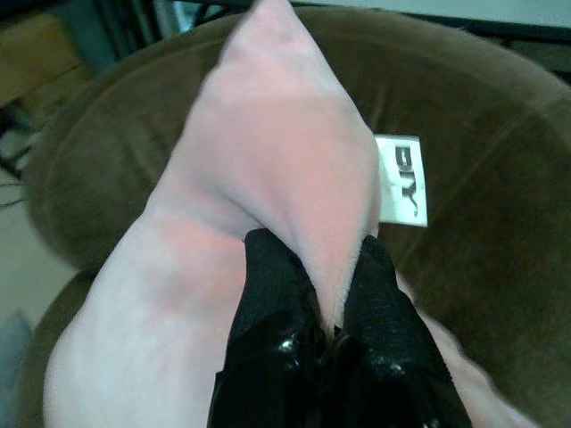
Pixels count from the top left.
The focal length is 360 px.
1. Answer this for the image: the point at [480, 348] closer to the camera than the point at [194, 314]?
No.
2. Which is the closer of the two, the point at [465, 229] or the point at [365, 323]? Reply in plain English.
Looking at the point at [465, 229] and the point at [365, 323], the camera sits closer to the point at [365, 323].
3. Could you estimate how far the point at [479, 187] is from the camera? Measure in centimetres. Reply in plain English.
The camera sees the point at [479, 187] at a depth of 40.5 centimeters.
4. Am I right that the point at [305, 94] is closer to the camera than the point at [542, 83], or not?
Yes.
